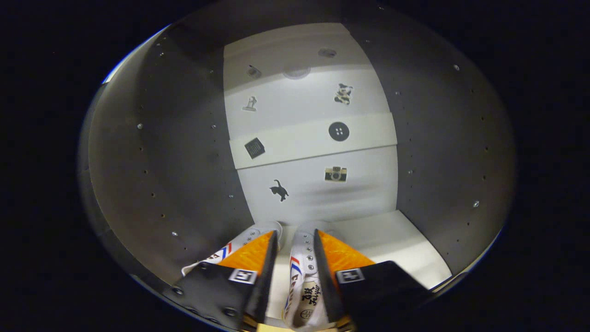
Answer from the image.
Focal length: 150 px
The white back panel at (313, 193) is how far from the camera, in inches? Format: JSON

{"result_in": 11.0}

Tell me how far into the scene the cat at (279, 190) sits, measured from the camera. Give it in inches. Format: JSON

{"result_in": 11.3}

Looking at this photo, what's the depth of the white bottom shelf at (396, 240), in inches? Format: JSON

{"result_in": 7.1}

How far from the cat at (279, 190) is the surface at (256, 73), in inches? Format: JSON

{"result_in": 11.5}

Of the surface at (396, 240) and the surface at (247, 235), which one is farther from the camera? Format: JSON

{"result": "surface at (247, 235)"}

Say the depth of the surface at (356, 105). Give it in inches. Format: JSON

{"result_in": 9.4}

